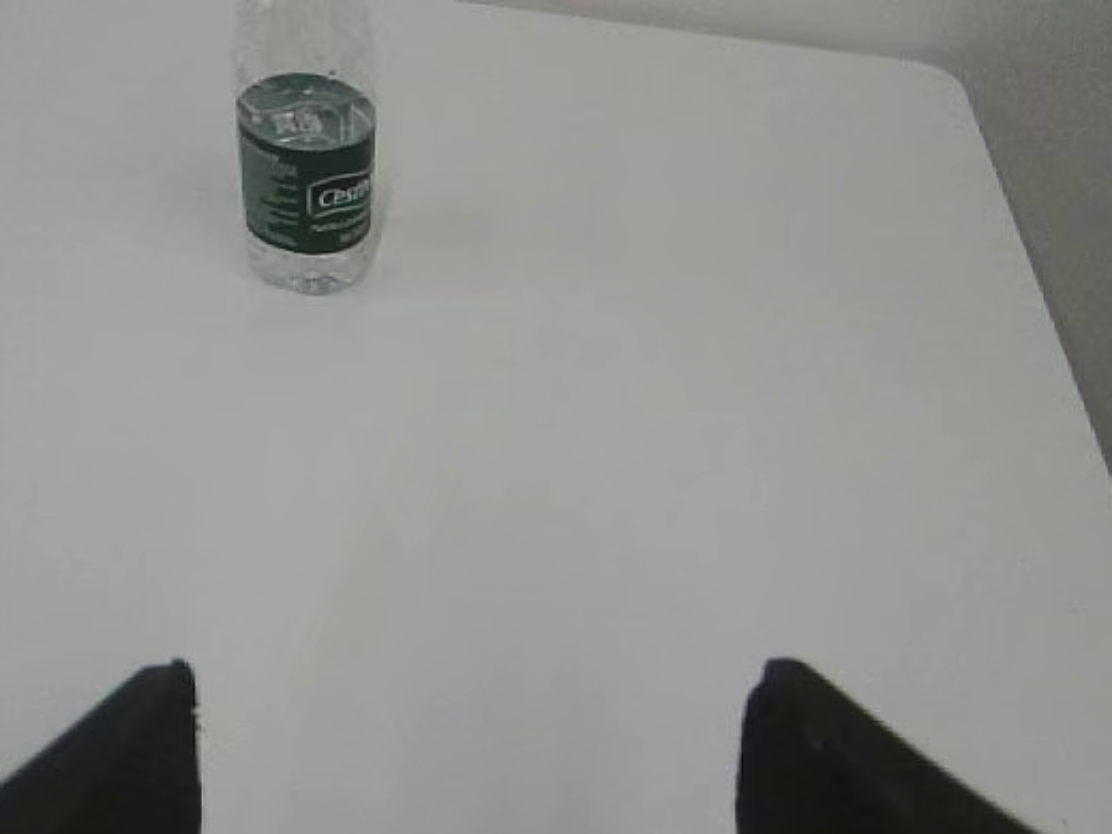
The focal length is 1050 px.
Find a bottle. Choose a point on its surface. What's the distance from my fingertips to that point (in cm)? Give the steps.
Where the fingertips would meet: pixel (464, 698), depth ~ 12.1 cm
Bottle: pixel (305, 52), depth ~ 41.6 cm
Forward = object depth - fingertip depth = 41.6 - 12.1 = 29.5 cm
Right of the fingertips ~ -6.5 cm
Down from the fingertips ~ -19.2 cm
Total distance = sqrt(forward**2 + right**2 + down**2) = sqrt(29.5**2 + (-6.5)**2 + (-19.2)**2) = 35.8 cm
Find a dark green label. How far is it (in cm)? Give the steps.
Pixel: (309, 198)
Edges: (243, 184), (371, 188)
Size in pixels = sqrt((371 - 243)**2 + (188 - 184)**2) = 128 px
Actual size ~ 5.5 cm
Distance from the camera = focal length * actual size / size in pixels = 1050 * 5.5 / 128 = 45.1 cm
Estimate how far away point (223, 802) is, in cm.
33.7
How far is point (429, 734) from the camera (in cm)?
35.8
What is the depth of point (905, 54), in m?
0.703
